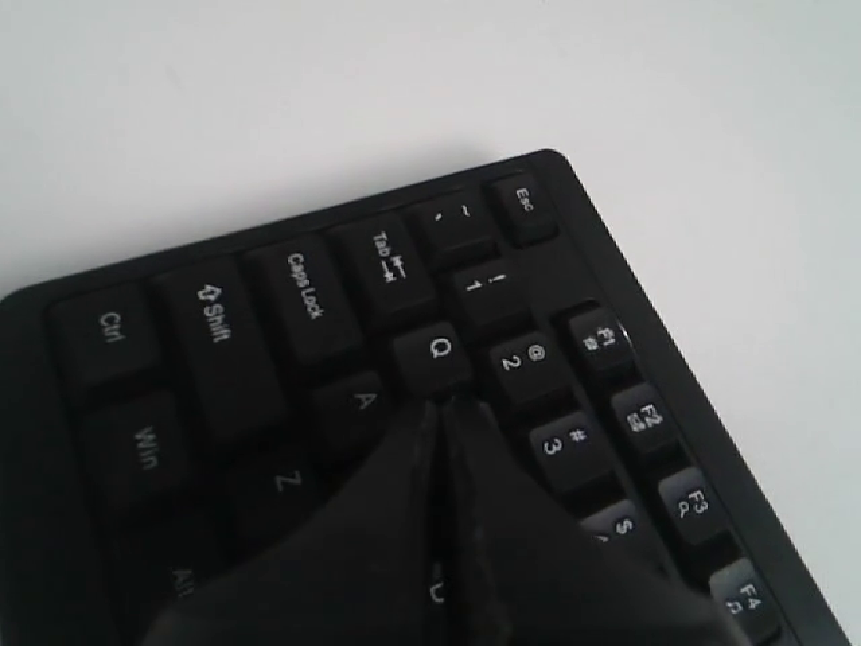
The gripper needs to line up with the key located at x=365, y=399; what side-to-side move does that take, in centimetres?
Approximately 1.4 centimetres left.
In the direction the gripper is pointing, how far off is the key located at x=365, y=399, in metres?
0.016 metres in the pointing direction.
